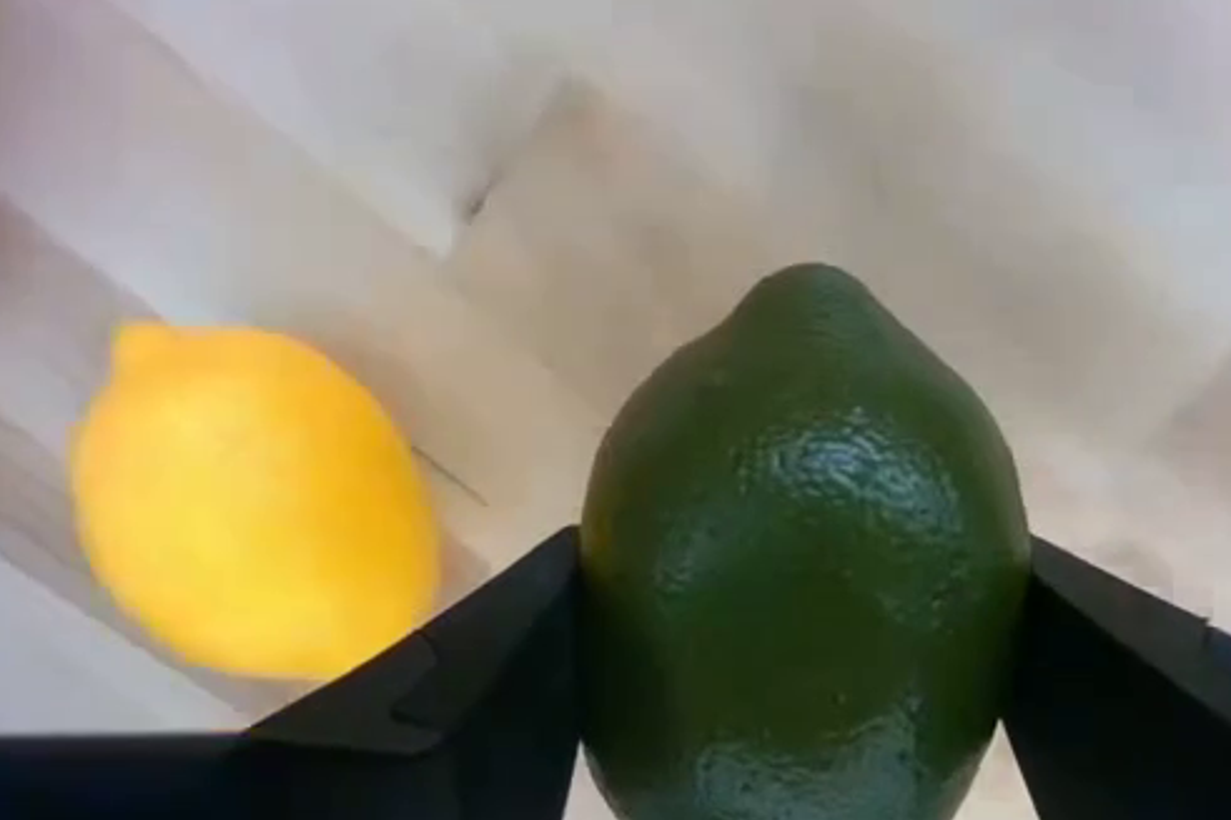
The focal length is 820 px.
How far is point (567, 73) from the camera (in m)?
0.143
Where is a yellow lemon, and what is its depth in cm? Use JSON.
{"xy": [256, 522], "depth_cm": 12.5}
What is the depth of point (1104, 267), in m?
0.142
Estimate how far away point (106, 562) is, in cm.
12.9
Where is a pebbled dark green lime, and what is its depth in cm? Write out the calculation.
Pixel: (808, 522)
Opposite edges: (585, 576), (1026, 576)
Size in the image = 1026 - 585 = 441 px
Physical size ~ 4.8 cm
Depth = focal length * physical size / size in the image = 820 * 4.8 / 441 = 8.9 cm
